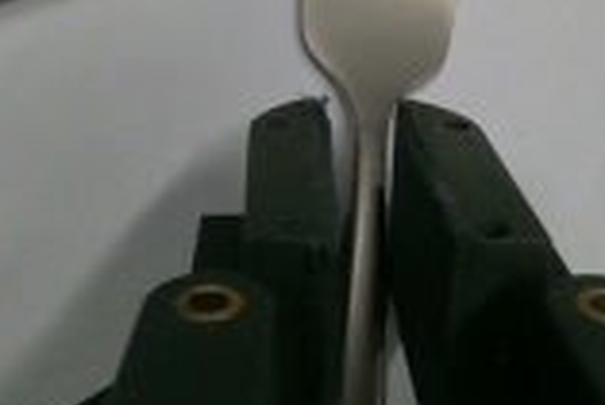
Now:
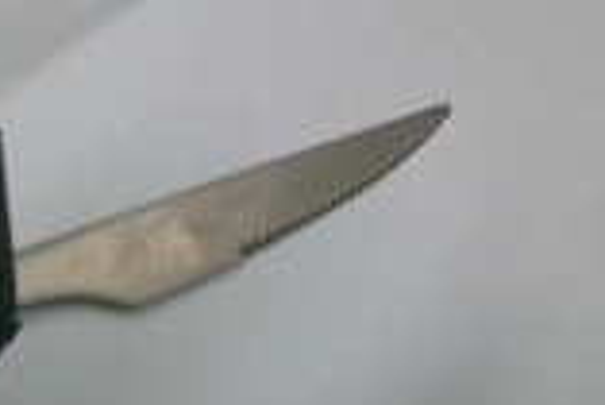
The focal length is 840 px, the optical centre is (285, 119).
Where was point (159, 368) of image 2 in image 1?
[282, 35]
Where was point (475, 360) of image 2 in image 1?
out of view
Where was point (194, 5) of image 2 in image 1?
out of view
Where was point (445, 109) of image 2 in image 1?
out of view
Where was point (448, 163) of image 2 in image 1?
out of view
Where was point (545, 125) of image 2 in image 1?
out of view
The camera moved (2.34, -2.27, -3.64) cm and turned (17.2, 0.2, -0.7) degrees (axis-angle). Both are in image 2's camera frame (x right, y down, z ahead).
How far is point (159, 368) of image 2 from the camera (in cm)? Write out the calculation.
Match in image 1: (282, 35)
Lens distortion: small
Corrected for the turn = (282, 35) rotated by (-17.2, -0.2, 0.7) degrees = (278, 290)
Disparity in x = 278 − 159 = 119 px
Pixels from centre = 278 − 285 = -7 px
Depth = (focal length × move right − pixels from centre × move ahead) ÷ disparity = (840 × 2.34 − (-7) × (-3.64)) ÷ 119 = (1965.6 − 25.48) ÷ 119 = 1940.12 ÷ 119 = 16.3 cm
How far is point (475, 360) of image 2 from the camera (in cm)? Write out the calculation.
Match in image 1: out of view, so can't triangulate
Depth ≈ 17.2 cm
